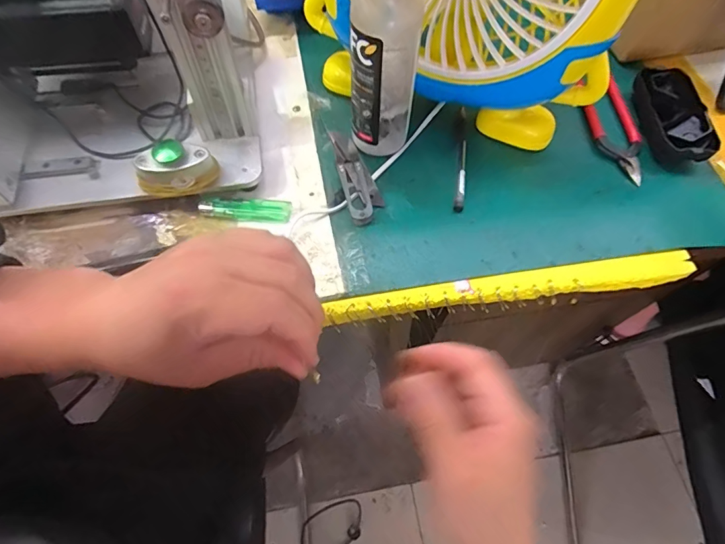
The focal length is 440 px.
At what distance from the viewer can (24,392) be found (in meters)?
0.519

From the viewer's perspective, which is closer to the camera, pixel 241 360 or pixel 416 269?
pixel 241 360

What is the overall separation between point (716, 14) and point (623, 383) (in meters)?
0.822

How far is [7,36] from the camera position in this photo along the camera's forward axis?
13.00 inches

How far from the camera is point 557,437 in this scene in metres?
1.000

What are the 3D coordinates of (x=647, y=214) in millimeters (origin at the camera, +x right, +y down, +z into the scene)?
(249, -51, 385)

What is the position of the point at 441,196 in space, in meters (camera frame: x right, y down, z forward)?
(0.069, -0.066, 0.384)

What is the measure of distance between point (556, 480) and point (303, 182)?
896 mm

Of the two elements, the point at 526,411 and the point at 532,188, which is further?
the point at 532,188

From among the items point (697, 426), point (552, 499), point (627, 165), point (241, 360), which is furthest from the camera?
point (552, 499)

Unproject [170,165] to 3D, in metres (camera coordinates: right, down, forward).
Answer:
(-0.149, -0.082, 0.341)

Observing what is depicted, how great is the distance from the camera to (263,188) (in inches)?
15.40

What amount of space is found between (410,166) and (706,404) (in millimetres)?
540

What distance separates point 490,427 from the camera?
0.254 metres

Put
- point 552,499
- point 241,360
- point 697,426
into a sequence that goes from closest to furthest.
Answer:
1. point 241,360
2. point 697,426
3. point 552,499

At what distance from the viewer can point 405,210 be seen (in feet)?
1.247

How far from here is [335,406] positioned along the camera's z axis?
1.008 m

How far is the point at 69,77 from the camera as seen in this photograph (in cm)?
40.4

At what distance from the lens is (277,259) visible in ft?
0.772

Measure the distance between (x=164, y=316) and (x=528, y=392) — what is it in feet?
3.258

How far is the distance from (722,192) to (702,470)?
1.297ft

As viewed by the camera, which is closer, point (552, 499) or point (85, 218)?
point (85, 218)

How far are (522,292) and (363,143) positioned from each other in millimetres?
195
